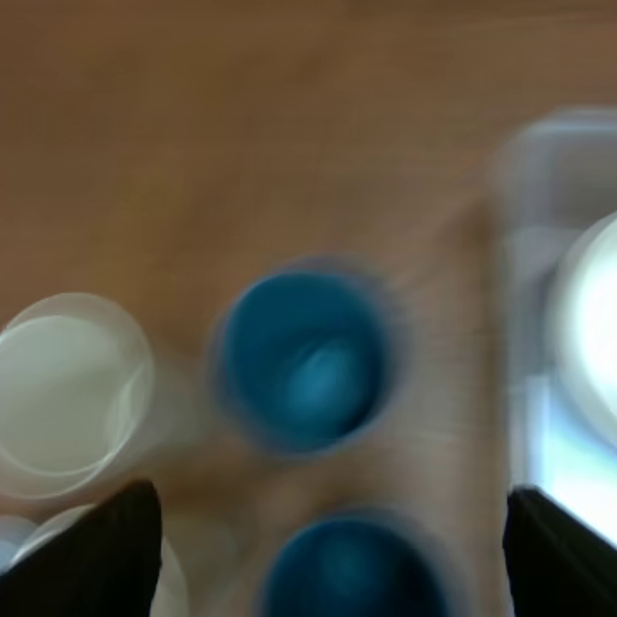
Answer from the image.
how far ahead of the gripper tips is the blue cup at x=304, y=353 along its axis
(A) 20.5 centimetres
(B) 10.9 centimetres

A

Compared with the jaws, is the blue cup at x=304, y=353 on the left or the right?
(A) right
(B) left

B

